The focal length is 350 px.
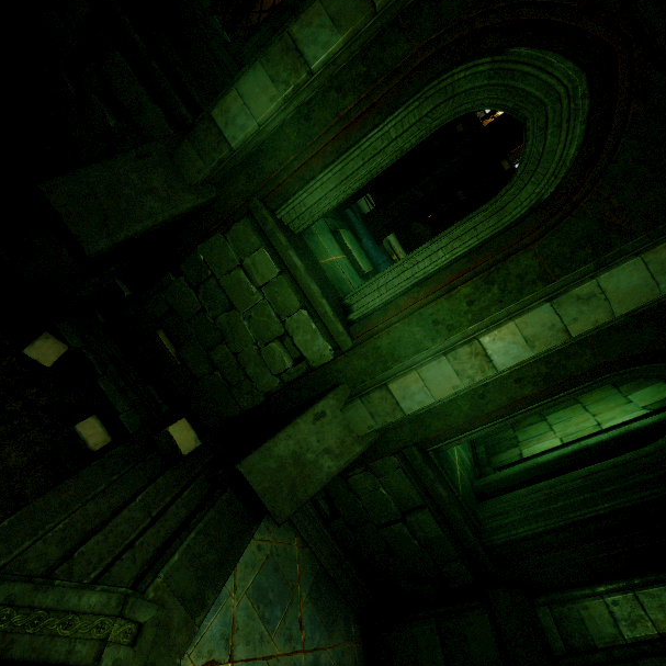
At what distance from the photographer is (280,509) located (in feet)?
14.4

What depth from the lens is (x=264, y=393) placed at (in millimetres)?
5283

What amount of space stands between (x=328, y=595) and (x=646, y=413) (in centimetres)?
599

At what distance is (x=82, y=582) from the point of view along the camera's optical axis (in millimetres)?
3423

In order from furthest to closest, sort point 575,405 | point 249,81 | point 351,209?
point 351,209, point 575,405, point 249,81

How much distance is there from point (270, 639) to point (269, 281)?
176 inches

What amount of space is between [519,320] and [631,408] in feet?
14.1

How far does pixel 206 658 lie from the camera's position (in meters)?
3.52

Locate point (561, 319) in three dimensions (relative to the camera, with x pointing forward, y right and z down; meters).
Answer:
(3.84, 2.48, -0.14)

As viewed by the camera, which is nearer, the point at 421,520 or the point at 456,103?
the point at 456,103

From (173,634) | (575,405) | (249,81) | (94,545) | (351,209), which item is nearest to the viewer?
(173,634)

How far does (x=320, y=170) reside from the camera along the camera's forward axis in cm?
448

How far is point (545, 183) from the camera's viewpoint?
4003 mm

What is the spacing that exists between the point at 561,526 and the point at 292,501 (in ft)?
12.5

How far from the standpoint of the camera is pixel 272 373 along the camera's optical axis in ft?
16.9

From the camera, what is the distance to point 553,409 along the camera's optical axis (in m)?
7.54

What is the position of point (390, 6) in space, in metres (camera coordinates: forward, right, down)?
(3.61, 0.58, -3.34)

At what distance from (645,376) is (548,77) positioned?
3784 millimetres

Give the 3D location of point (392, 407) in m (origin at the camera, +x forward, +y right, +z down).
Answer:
(4.61, 0.77, 0.98)

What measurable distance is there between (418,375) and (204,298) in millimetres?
3267

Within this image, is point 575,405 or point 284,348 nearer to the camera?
point 284,348

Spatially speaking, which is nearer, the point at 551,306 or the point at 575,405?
the point at 551,306

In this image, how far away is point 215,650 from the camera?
11.9 feet
